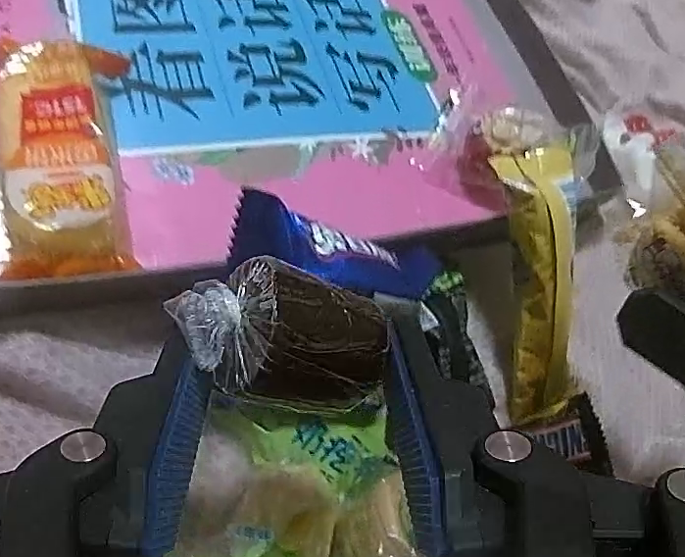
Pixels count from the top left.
Depth to pixel column 70, row 221, please.
(A) 325 mm
(B) 158 mm
Answer:
(B) 158 mm
Compute the depth of pixel column 557, row 171 in camera coordinates.
(A) 477 mm
(B) 226 mm
Answer:
(B) 226 mm
How far does the camera sit from pixel column 385, row 163?
(A) 257 mm
(B) 462 mm
(C) 143 mm
(D) 831 mm
Answer:
(A) 257 mm
For pixel column 417, row 238 and pixel column 380, row 166, which is farther from the camera?
(A) pixel column 417, row 238
(B) pixel column 380, row 166
Answer:
(B) pixel column 380, row 166
How far is pixel column 424, row 445 from where the picture was taken?
(A) 87 mm
(B) 265 mm
(C) 152 mm
Answer:
(A) 87 mm
More than 230 mm between the camera and pixel column 21, row 178?
(A) Yes
(B) No
Answer:
(B) No
